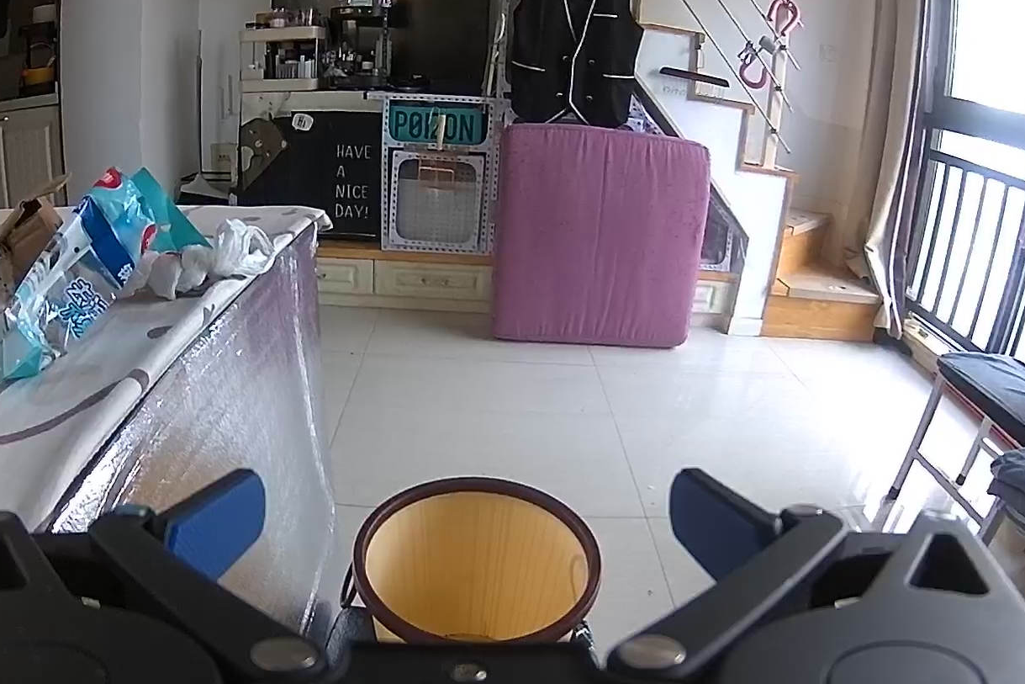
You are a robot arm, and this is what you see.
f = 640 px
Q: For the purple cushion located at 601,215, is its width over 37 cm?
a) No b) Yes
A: b)
